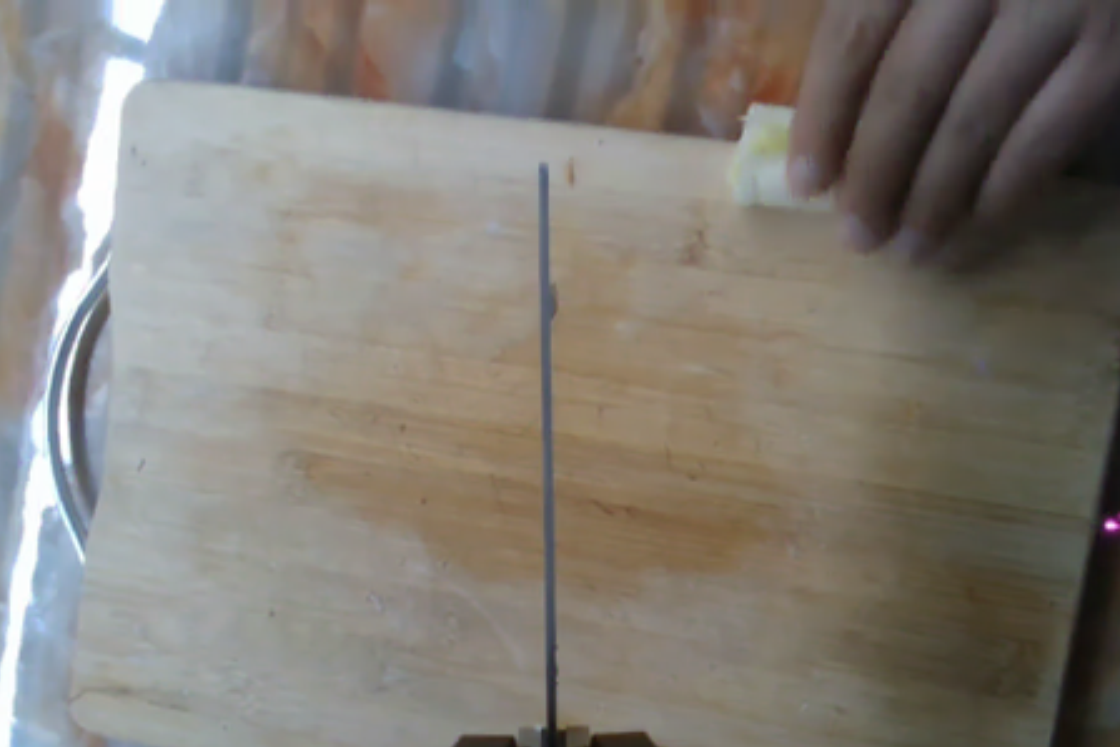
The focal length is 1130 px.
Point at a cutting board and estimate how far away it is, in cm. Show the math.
Position in the image: (838, 409)
Edges: (107, 428), (1085, 549)
Size in pixels = √((1085 - 107)² + (549 - 428)²) = 985 px
Real size ≈ 32.8 cm
Depth = focal length · real size / size in pixels = 1130 · 32.8 / 985 = 37.6 cm
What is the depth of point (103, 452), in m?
0.420
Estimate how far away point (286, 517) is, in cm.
39.3
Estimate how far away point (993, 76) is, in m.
0.276
